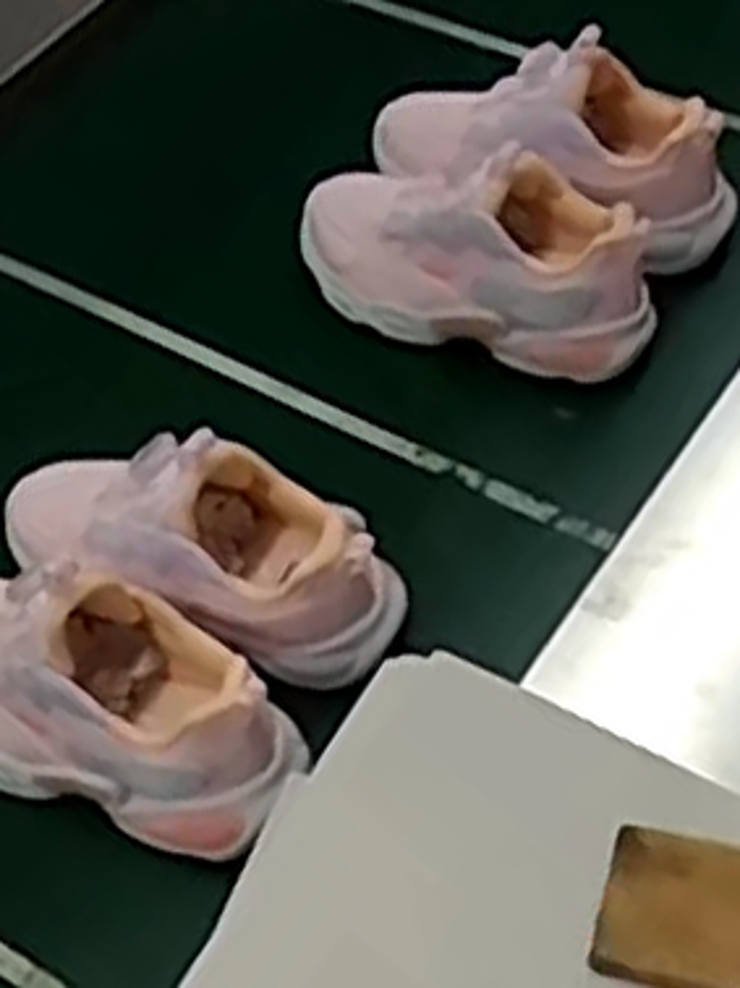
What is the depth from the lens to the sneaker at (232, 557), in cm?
72.7
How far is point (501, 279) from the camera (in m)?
0.811
